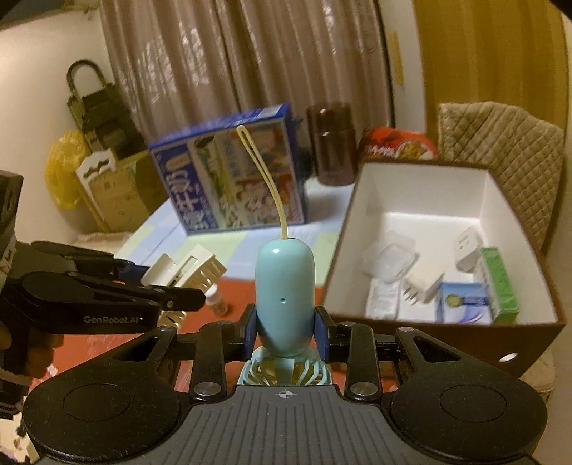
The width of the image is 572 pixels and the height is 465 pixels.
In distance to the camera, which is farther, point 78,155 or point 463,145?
point 78,155

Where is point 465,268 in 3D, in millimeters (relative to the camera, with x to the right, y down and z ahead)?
(272, 31, 338)

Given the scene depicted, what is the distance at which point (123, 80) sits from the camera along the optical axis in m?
1.492

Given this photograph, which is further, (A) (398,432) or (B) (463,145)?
(B) (463,145)

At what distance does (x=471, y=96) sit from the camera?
0.472 metres

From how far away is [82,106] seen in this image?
127.9cm

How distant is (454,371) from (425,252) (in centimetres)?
39.0

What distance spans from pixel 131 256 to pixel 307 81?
1255 mm

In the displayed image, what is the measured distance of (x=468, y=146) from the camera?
515 mm

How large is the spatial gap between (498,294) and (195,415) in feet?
1.089

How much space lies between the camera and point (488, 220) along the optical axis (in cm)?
37.3

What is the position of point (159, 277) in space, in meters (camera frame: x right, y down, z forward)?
(-0.105, 0.024, 0.207)

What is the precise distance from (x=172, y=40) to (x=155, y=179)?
3.150 ft

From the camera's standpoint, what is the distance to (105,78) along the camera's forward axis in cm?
143.7

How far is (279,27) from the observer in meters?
1.104

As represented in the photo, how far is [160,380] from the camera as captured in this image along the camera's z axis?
5.7 centimetres

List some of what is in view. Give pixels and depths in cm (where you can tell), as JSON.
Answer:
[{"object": "small bottle", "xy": [218, 302], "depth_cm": 37.7}, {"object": "light blue handheld fan", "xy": [284, 297], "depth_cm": 11.9}, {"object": "brown jar", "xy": [331, 143], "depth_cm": 56.9}, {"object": "yellow strap", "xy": [273, 189]}, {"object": "red snack bag", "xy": [397, 145], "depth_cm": 53.8}]

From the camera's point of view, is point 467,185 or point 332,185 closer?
point 467,185
